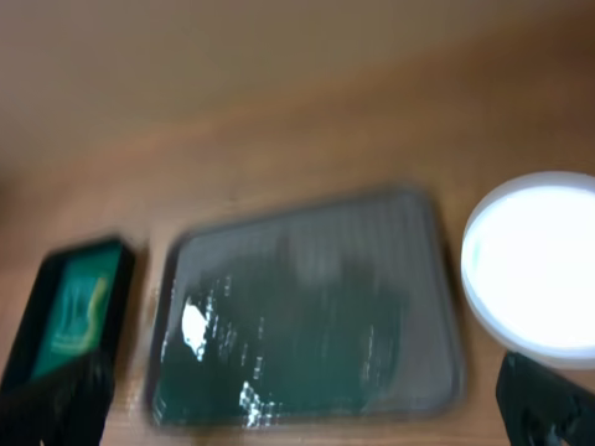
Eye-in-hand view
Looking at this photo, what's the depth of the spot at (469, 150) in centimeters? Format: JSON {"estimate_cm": 54.9}
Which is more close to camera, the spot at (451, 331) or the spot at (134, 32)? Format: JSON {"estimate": "spot at (451, 331)"}
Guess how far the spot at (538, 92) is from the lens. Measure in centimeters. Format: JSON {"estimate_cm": 55.4}
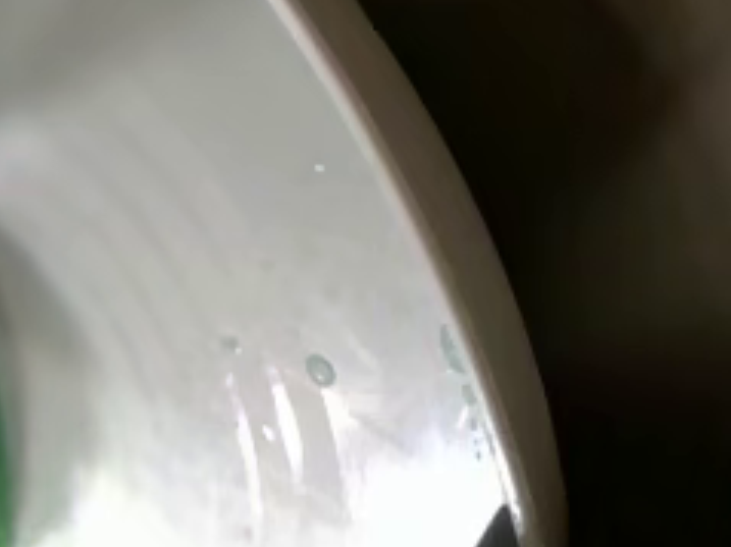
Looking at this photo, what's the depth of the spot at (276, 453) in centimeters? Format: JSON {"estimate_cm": 11.2}
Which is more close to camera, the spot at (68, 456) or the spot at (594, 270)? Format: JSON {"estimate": "spot at (594, 270)"}
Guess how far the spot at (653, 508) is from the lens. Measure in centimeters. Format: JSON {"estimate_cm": 9.2}
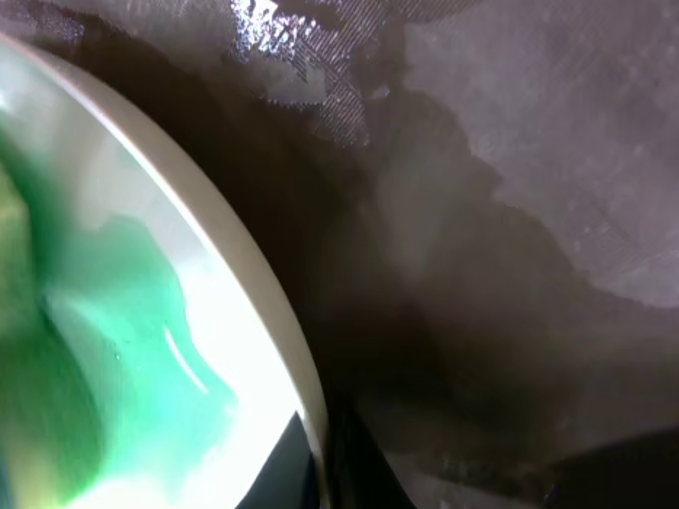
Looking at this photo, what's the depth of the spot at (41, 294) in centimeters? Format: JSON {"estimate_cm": 12.6}
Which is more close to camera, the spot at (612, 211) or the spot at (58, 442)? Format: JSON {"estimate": "spot at (612, 211)"}
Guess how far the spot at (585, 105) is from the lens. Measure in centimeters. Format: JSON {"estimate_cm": 6.1}
